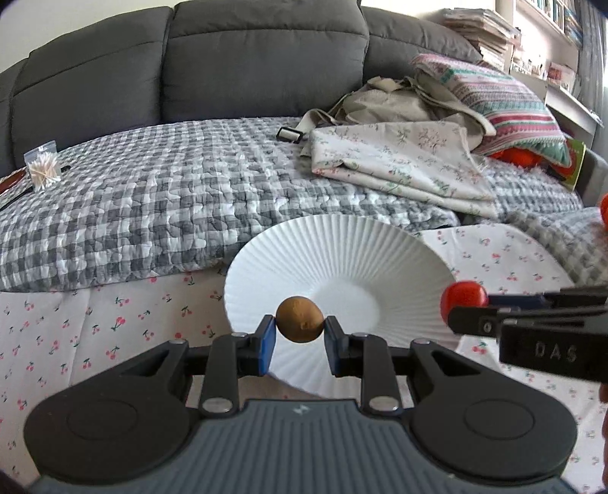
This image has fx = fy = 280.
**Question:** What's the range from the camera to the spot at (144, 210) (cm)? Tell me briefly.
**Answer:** Roughly 29.2 centimetres.

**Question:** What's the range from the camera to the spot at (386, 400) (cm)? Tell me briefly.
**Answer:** Roughly 6.2 centimetres.

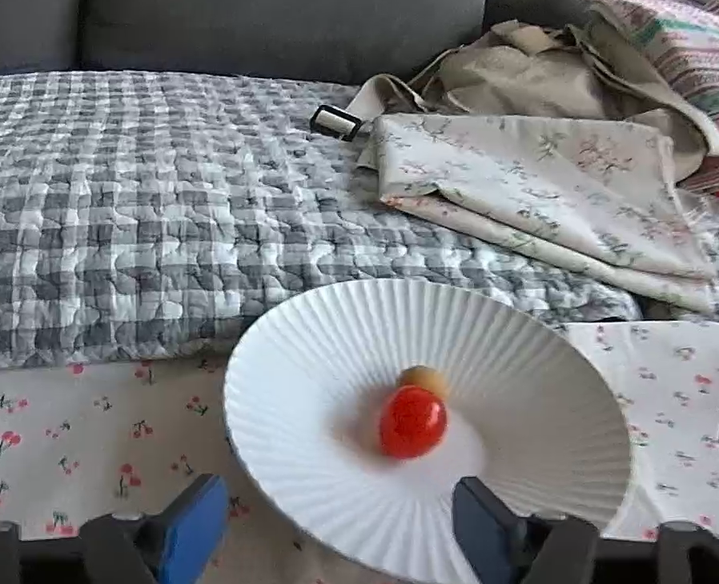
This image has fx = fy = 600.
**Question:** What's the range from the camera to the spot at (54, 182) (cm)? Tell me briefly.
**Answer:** Roughly 37.8 centimetres.

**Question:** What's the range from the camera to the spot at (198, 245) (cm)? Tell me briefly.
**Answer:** Roughly 36.3 centimetres.

